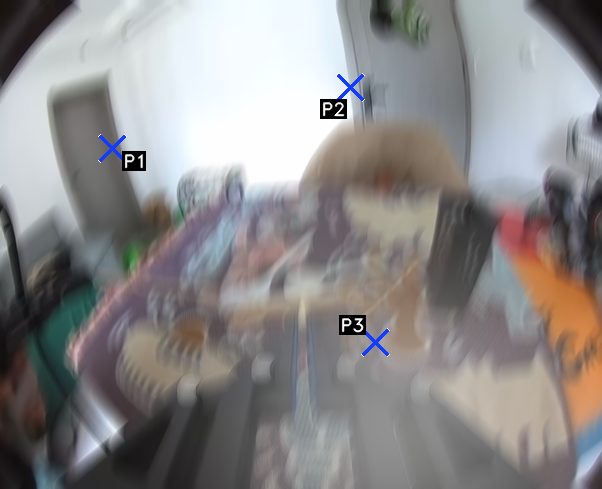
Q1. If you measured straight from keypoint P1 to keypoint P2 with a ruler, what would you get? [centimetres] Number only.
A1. 251.9

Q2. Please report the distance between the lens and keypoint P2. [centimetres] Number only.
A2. 142.5

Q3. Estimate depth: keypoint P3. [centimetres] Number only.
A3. 23.3

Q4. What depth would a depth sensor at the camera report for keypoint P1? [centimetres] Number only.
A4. 191.2

